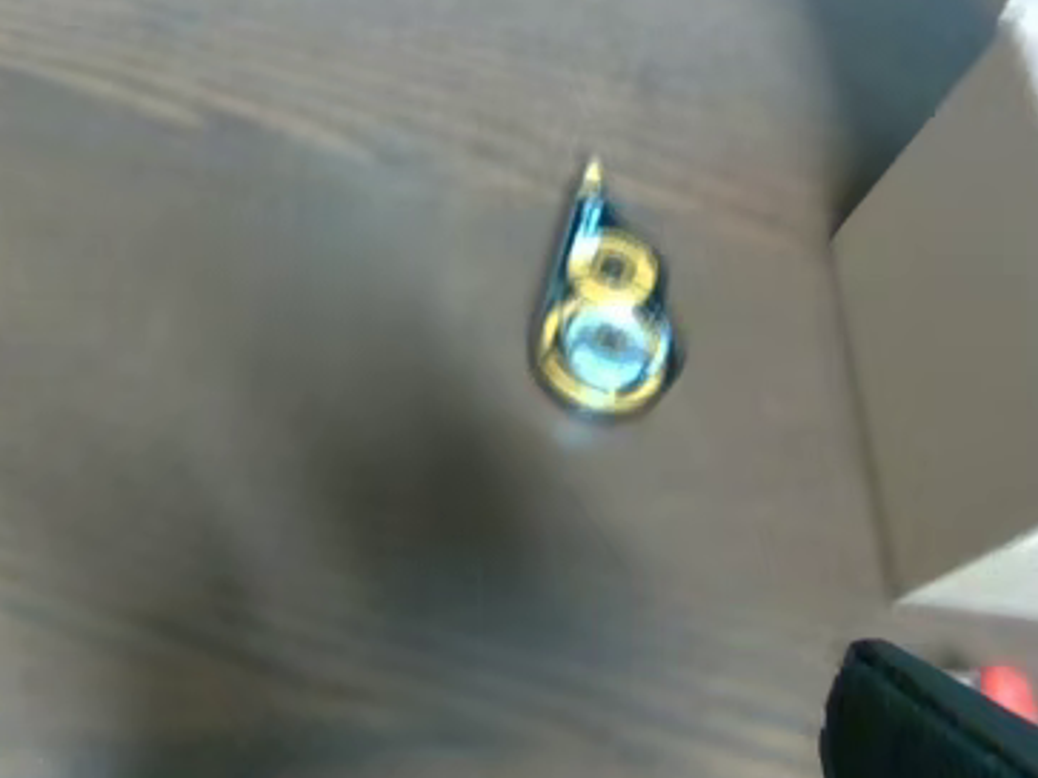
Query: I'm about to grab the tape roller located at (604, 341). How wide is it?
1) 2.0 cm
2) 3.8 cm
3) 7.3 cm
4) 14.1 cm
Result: 2
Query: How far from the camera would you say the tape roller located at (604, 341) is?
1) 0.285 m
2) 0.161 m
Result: 1
